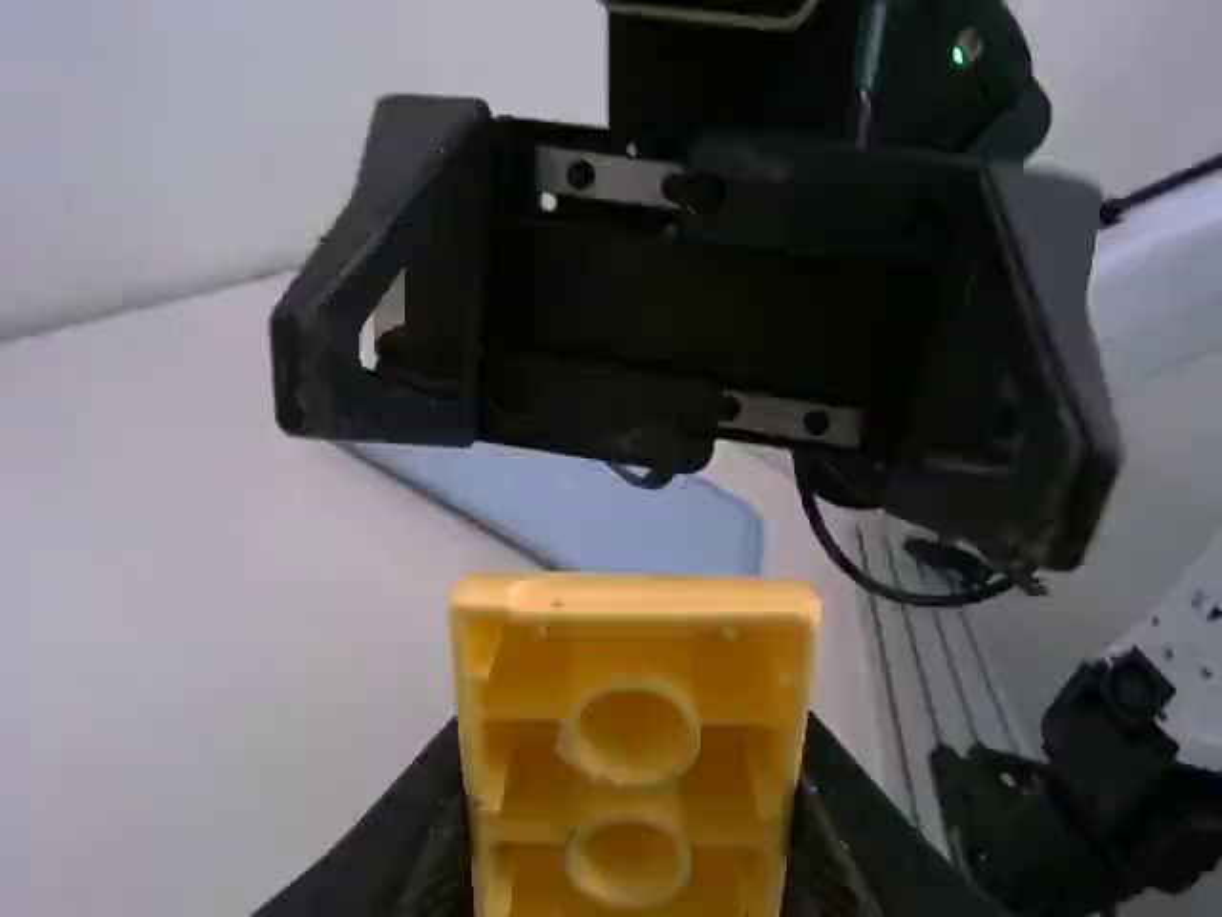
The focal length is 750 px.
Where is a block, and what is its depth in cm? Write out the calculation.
Location: (634, 755)
Endpoints: (459, 745), (802, 745)
Span in the image = 802 - 459 = 343 px
Physical span ≈ 3.3 cm
Depth = focal length × physical span / span in the image = 750 × 3.3 / 343 = 7.2 cm
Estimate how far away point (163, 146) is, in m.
0.526
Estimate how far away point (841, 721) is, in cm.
58.6
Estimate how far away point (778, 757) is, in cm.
7.2
